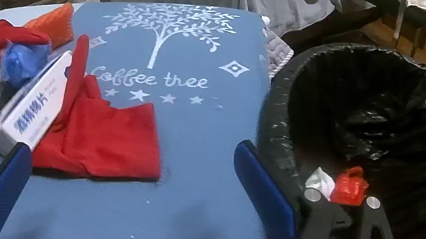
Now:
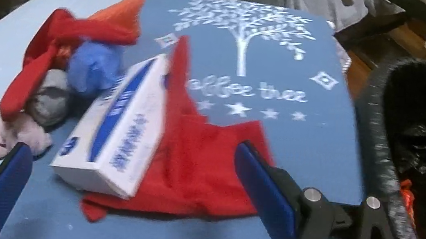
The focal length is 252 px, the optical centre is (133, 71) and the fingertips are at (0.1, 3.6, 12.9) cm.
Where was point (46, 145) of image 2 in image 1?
out of view
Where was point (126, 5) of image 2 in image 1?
[55, 14]
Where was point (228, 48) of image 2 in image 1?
[147, 45]
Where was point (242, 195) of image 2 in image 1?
[123, 162]
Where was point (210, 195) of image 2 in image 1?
[96, 160]
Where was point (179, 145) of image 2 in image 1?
[75, 120]
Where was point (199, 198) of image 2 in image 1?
[84, 160]
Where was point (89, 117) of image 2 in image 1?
[13, 99]
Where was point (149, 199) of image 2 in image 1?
[43, 157]
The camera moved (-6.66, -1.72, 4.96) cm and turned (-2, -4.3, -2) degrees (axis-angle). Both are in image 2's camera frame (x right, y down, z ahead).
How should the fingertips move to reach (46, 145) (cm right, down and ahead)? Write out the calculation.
Same point in image 1: out of view, so can't triangulate
Estimated depth: about 19.1 cm
Right of the camera: about -7.1 cm
Down from the camera: about 6.0 cm
From the fingertips = (right, down, depth) - fingertips = (-7.1, 6.0, 19.1) - (0.1, 3.6, 12.9) = (-7.2, 2.4, 6.2) cm
Between the fingers? no
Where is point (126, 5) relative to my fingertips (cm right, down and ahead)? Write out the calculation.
Same point in image 1: (55, 14)
Lens distortion: too large to triangulate
Estimated depth: about 26.2 cm
Right of the camera = (x - centre x) * depth / focal length = (126 - 133) * 26.2 / 252 = -0.7 cm
Down from the camera = (y - centre y) * depth / focal length = (5 - 71) * 26.2 / 252 = -6.9 cm
From the fingertips = (right, down, depth) - fingertips = (-0.7, -6.9, 26.2) - (0.1, 3.6, 12.9) = (-0.8, -10.5, 13.3) cm
Between the fingers? no
